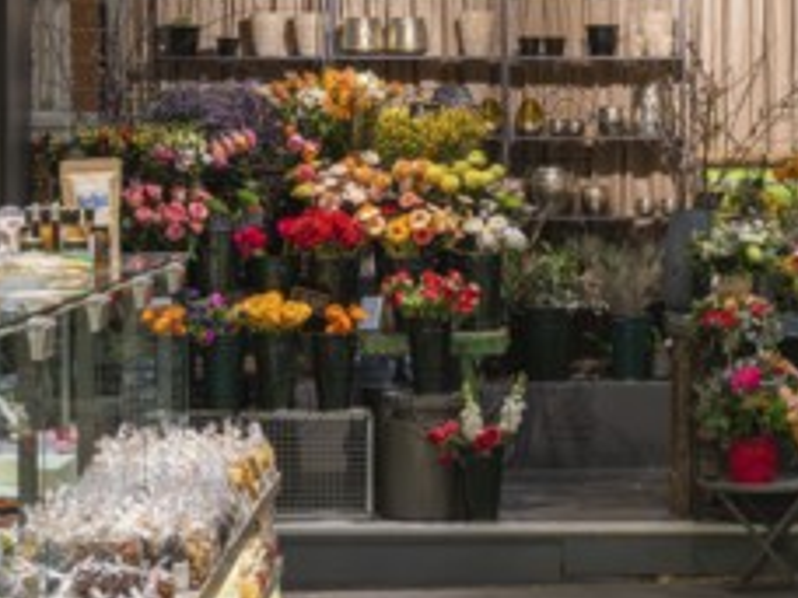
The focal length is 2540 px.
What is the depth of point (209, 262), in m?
9.742
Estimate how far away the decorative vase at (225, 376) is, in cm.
984.4
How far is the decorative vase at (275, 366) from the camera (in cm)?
983.6
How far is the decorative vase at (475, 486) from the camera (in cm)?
986.7
